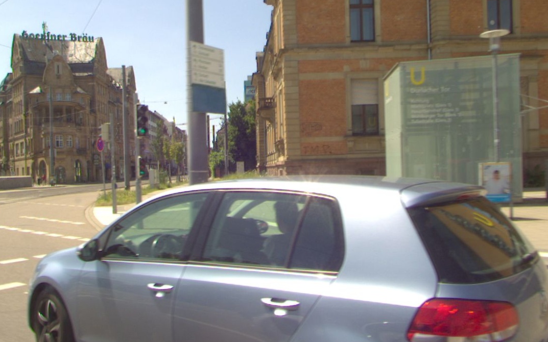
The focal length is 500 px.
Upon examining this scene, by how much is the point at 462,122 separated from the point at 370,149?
29.6 feet

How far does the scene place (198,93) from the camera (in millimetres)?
9225

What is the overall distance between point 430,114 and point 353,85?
9.43 metres

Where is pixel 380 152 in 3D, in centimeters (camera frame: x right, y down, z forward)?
(499, -83, 2429)

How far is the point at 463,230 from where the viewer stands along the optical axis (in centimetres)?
225

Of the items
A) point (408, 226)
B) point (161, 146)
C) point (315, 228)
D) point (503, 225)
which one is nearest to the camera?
point (408, 226)

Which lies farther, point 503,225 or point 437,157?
point 437,157

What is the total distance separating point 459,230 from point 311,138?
21906mm

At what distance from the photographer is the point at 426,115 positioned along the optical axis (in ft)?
50.5

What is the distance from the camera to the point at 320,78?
24092mm

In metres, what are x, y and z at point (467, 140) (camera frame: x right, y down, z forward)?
(5.66, -0.88, 15.33)

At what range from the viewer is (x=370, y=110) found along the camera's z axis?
95.5ft

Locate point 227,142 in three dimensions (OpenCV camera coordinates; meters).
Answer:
(-6.49, -3.70, 67.99)

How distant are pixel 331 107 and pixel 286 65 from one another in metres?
2.87

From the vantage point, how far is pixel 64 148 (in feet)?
247

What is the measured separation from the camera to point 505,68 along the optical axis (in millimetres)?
15234

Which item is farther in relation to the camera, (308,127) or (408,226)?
(308,127)

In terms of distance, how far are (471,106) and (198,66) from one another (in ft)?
30.9

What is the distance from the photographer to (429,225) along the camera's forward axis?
2.28 metres

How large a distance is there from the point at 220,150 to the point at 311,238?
230 feet

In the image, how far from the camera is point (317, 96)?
2408 cm

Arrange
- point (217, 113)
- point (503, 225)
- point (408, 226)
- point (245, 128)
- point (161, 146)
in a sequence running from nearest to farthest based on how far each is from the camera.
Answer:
point (408, 226), point (503, 225), point (217, 113), point (161, 146), point (245, 128)
